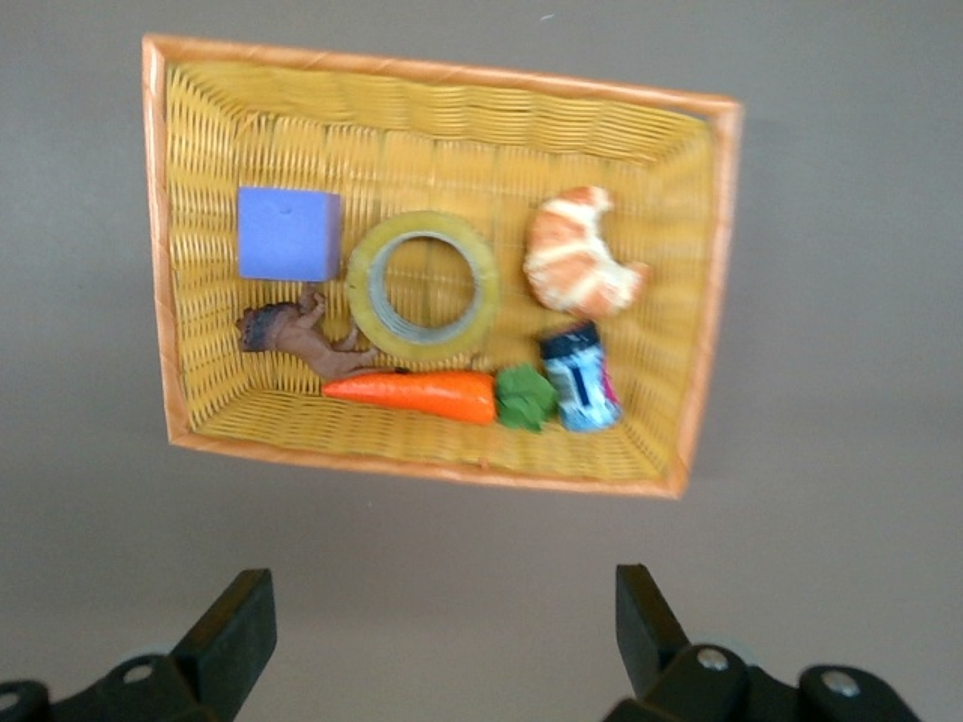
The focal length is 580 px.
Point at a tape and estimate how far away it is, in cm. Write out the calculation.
Position in the image: (399, 337)
Opposite edges: (348, 285), (498, 285)
Span in the image = 498 - 348 = 150 px
True span ≈ 10.9 cm
Distance = focal length · true span / span in the image = 580 · 10.9 / 150 = 42.1 cm
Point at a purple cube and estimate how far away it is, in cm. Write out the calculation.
Position in the image: (289, 229)
Opposite edges: (238, 233), (339, 233)
Span in the image = 339 - 238 = 101 px
True span ≈ 6.8 cm
Distance = focal length · true span / span in the image = 580 · 6.8 / 101 = 39.0 cm
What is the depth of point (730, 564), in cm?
52.0
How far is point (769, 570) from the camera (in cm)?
52.0
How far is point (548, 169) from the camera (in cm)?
44.7
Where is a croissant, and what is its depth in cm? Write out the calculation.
Position in the image: (574, 271)
Opposite edges: (546, 201), (611, 315)
Span in the image = √((611 - 546)² + (315 - 201)²) = 131 px
True span ≈ 9.6 cm
Distance = focal length · true span / span in the image = 580 · 9.6 / 131 = 42.5 cm
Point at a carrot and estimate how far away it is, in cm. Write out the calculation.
Position in the image: (453, 394)
Opposite edges: (352, 376), (493, 400)
Span in the image = √((493 - 352)² + (400 - 376)²) = 143 px
True span ≈ 11.5 cm
Distance = focal length · true span / span in the image = 580 · 11.5 / 143 = 46.6 cm
